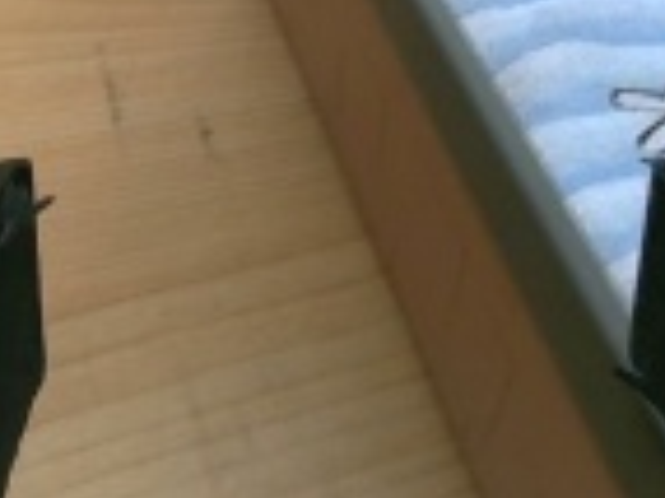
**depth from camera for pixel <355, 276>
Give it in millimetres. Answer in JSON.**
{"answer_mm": 230}

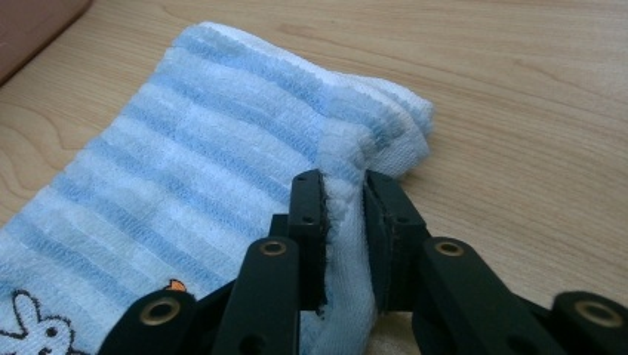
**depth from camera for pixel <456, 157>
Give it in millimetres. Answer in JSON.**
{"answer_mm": 117}

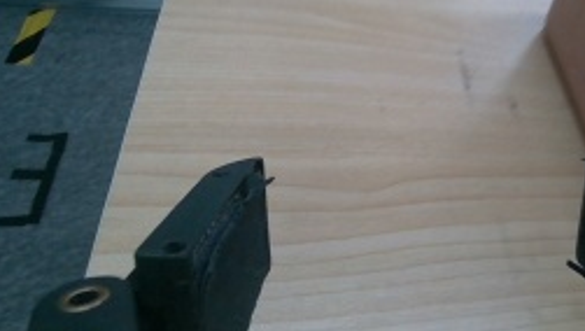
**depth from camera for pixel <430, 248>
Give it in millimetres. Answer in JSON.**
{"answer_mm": 181}

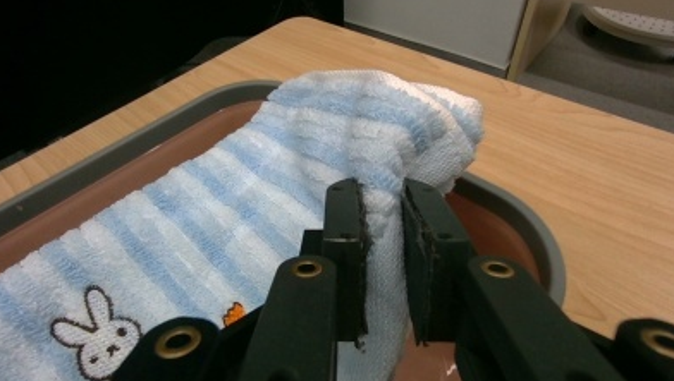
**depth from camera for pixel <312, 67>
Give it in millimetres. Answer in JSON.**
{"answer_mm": 382}

